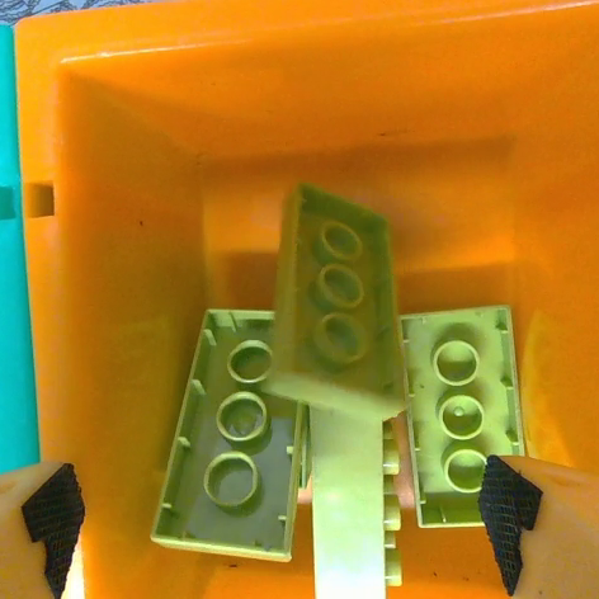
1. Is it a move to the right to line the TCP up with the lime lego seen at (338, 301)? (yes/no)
Yes
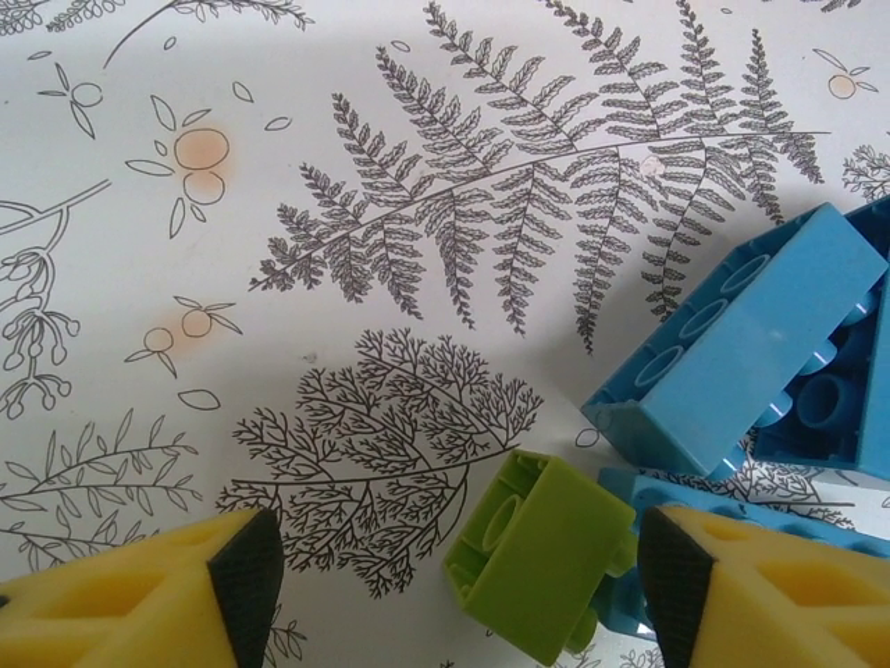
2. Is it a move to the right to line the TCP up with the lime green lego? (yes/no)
Yes
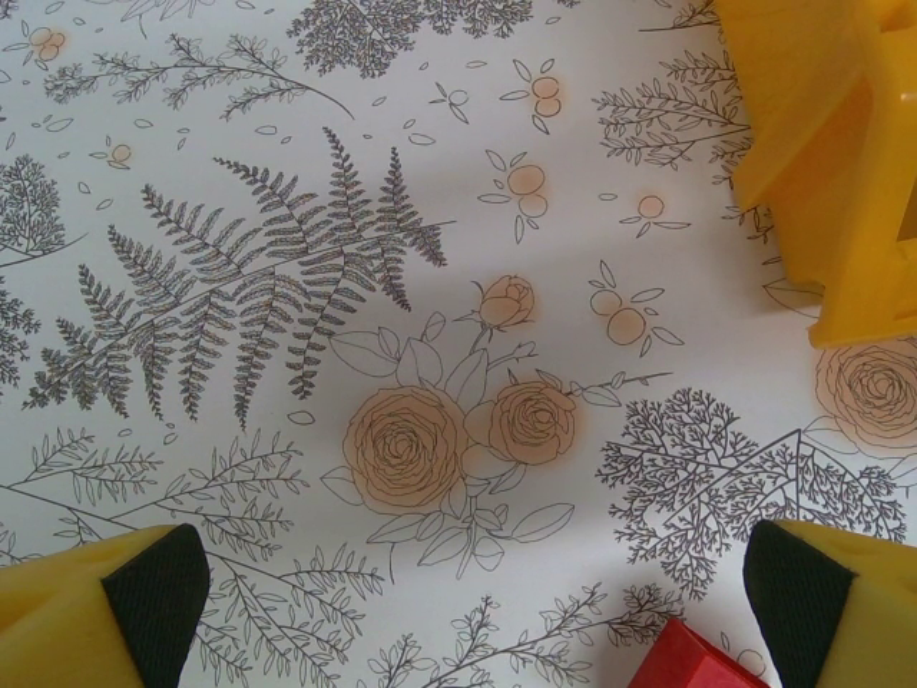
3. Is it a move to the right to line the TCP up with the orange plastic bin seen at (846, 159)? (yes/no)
Yes
